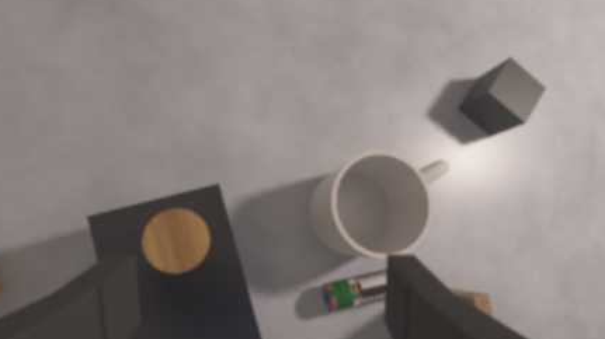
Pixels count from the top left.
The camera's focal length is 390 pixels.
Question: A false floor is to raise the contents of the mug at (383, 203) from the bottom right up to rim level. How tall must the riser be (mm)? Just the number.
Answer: 53

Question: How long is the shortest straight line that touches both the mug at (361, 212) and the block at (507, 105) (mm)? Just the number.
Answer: 71

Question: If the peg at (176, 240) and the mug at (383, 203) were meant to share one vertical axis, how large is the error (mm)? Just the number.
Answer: 127

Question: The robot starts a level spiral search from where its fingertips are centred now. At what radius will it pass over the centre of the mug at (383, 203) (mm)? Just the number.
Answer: 103

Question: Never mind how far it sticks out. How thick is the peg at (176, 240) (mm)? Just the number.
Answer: 29

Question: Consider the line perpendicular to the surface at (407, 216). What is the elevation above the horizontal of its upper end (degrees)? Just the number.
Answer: 1

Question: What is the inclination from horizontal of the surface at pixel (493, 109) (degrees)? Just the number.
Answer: 90

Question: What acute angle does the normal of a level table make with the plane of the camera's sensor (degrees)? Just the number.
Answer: 72

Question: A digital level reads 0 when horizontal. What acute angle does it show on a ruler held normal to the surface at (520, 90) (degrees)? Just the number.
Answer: 90

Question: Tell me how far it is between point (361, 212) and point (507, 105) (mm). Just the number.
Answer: 143

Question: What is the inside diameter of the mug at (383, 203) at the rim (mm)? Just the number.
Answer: 65

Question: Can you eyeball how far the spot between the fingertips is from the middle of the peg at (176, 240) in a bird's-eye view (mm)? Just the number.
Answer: 34

